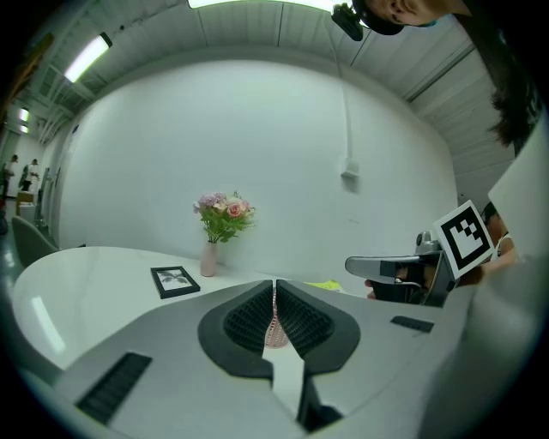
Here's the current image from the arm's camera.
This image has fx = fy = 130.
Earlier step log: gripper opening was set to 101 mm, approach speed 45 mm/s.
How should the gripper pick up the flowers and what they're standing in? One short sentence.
Grip the vase gently around its body, below the blooms, and keep it upright while lifting.

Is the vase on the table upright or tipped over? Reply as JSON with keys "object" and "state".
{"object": "vase", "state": "upright"}

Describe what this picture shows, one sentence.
A fisheye view past black gripper fingers of a white table by a white wall, with a vase of flowers, a black-framed item, and a second hand-held device with a square black-and-white marker on the right.

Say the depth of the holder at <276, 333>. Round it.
8 inches

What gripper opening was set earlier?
101 mm

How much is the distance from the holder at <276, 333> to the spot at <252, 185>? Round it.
22 inches

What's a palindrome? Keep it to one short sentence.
It's a word or phrase that reads the same forwards and backwards, like "level".

